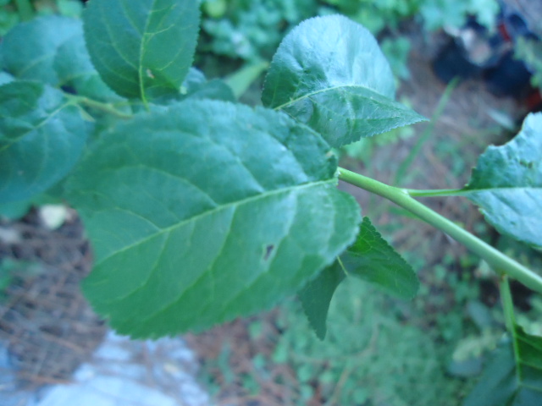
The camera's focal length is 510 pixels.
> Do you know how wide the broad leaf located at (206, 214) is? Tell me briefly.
Side to side, the width of the broad leaf located at (206, 214) is about 5.5 cm.
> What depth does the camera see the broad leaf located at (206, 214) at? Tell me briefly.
Measured from the camera, the broad leaf located at (206, 214) is 12.7 cm away.
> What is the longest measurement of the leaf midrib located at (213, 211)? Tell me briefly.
The estimated length of the leaf midrib located at (213, 211) is 6.4 cm.
